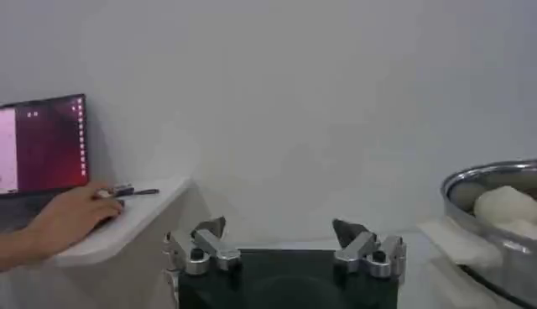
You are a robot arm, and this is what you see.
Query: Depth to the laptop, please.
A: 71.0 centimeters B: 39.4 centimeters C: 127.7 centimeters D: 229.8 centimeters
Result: A: 71.0 centimeters
